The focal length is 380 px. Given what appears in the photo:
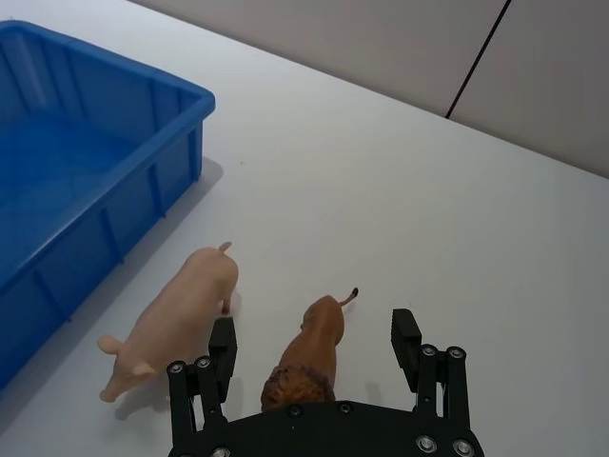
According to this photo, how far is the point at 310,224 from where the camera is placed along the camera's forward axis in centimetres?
30.5

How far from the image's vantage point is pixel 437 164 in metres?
0.391

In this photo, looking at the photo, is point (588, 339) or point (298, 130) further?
point (298, 130)

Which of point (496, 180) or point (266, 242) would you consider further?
point (496, 180)

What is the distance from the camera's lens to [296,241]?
0.291m

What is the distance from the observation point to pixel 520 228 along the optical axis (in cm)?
34.7

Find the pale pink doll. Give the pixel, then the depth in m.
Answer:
[181,319], 0.185 m

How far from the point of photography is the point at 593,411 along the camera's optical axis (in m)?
0.240

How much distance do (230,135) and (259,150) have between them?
0.034 metres

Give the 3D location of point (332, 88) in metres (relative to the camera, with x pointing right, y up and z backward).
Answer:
(0.036, 0.171, -0.455)

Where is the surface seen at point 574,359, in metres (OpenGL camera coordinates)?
(0.193, -0.093, -0.264)

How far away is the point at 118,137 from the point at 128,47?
180 millimetres

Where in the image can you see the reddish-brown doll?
(314, 347)

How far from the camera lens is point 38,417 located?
186 millimetres

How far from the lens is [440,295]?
280mm

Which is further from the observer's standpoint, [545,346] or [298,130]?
[298,130]

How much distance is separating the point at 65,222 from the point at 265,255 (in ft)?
0.435

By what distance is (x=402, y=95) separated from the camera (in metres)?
0.467

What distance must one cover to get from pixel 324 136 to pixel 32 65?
10.19 inches
